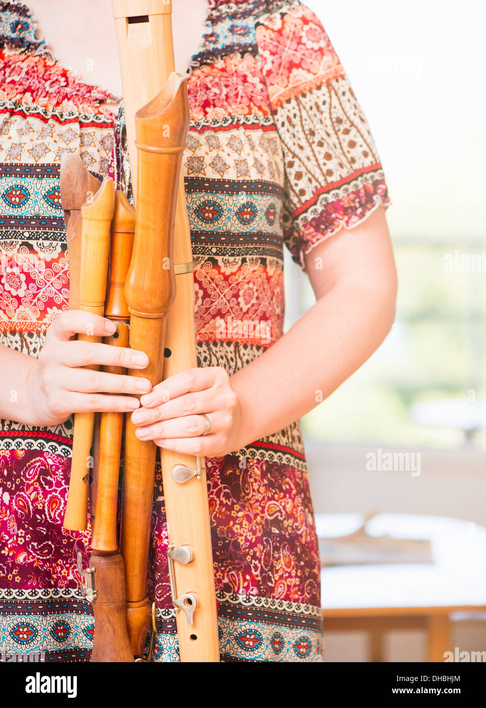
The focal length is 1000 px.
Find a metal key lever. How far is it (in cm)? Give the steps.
Pixel: (188, 597)
Opposite edges: (172, 543), (188, 624)
Apparent span = sqrt((188 - 172)^2 + (624 - 543)^2) = 83 px
Real span: about 8.0 cm
Depth = focal length * real span / apparent span = 1000 * 8.0 / 83 = 96.4 cm
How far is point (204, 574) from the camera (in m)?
0.977
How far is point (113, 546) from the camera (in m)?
0.953
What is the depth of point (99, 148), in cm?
102.7
